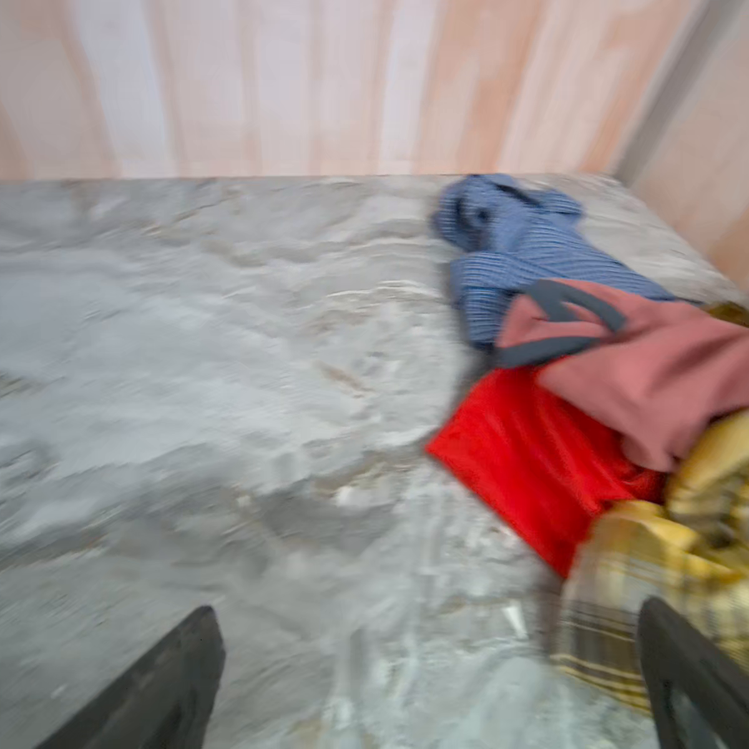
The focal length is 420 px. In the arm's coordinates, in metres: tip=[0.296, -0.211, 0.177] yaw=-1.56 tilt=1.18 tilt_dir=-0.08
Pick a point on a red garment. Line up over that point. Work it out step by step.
Red garment: at (537, 459)
Spot straight below the gripper: (355, 708)
Offset right in the image: about 0.113 m
Offset up in the image: about 0.137 m
Image right, in the arm's axes = (cos(yaw), sin(yaw)) = (cos(-1.56), sin(-1.56)) = (0.011, -1.000)
Image up, in the arm's axes = (-sin(yaw), cos(yaw)) = (1.000, 0.011)
Move = offset right * image right + offset up * image up = 0.113 * (0.011, -1.000) + 0.137 * (1.000, 0.011) = (0.138, -0.111) m
Target = tip + move = (0.296, -0.211) + (0.138, -0.111) = (0.434, -0.322) m
Distance to move = sqrt(0.138^2 + (-0.111)^2) = 0.177 m
Lined up to begin with (within 0.02 m)? 0.177 >= 0.02, so no
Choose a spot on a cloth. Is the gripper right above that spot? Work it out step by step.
Cloth: at (666, 367)
Spot straight below the gripper: (355, 708)
Offset right in the image: about 0.162 m
Offset up in the image: about 0.150 m
Image right, in the arm's axes = (cos(yaw), sin(yaw)) = (cos(-1.56), sin(-1.56)) = (0.011, -1.000)
Image up, in the arm's axes = (-sin(yaw), cos(yaw)) = (1.000, 0.011)
Move = offset right * image right + offset up * image up = 0.162 * (0.011, -1.000) + 0.150 * (1.000, 0.011) = (0.152, -0.160) m
Target = tip + move = (0.296, -0.211) + (0.152, -0.160) = (0.448, -0.371) m
Distance to move = sqrt(0.152^2 + (-0.160)^2) = 0.221 m
Lined up (within 0.02 m)? 0.221 >= 0.02, so no
